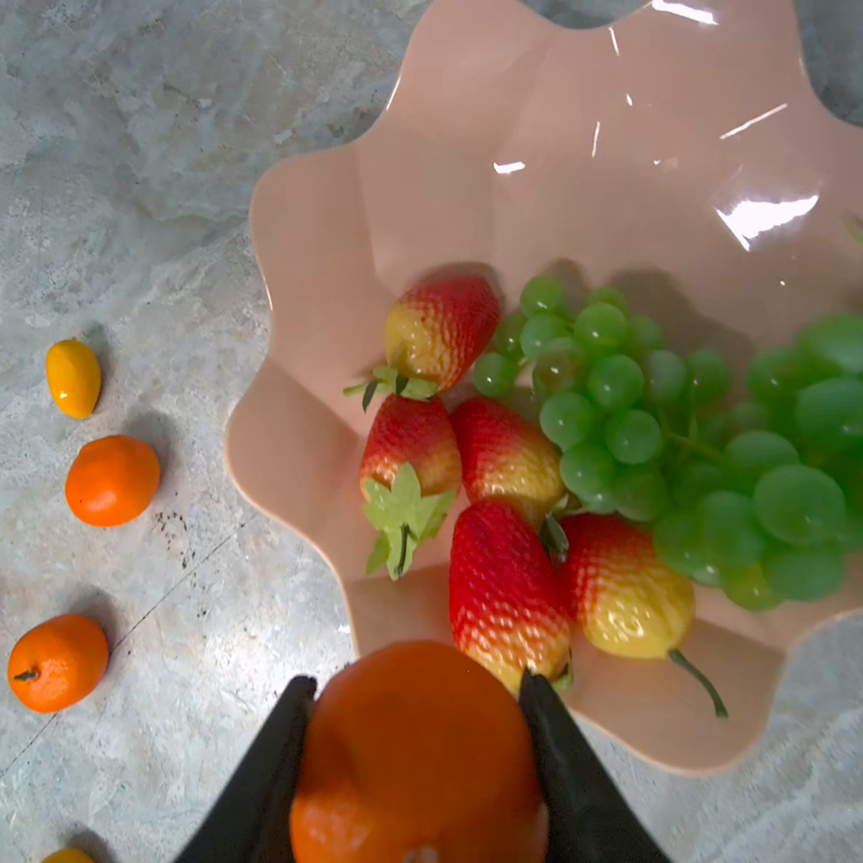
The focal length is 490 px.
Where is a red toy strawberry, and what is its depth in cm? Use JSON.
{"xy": [508, 454], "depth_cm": 19.0}
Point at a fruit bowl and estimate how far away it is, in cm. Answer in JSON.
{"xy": [638, 154], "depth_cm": 20.3}
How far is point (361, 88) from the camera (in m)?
0.255
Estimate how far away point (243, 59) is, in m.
0.269
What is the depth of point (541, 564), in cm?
16.8
